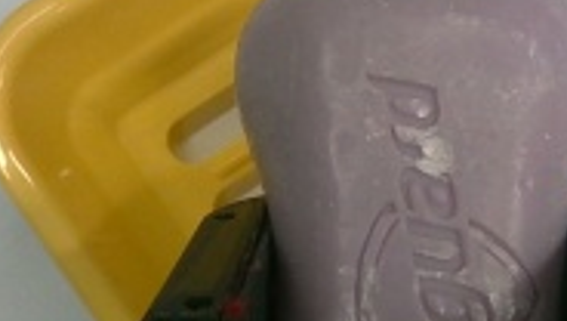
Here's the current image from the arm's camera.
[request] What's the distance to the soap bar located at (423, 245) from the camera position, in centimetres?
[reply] 6.9
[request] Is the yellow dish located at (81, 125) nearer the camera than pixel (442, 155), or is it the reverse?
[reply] pixel (442, 155)
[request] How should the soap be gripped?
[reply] Gently but firmly, by its sides.
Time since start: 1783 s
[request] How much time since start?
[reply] It has been 1783 s since the start.
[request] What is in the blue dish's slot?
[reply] The dish is yellow, not blue.
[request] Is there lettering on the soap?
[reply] Yes, there are letters pressed into its surface.
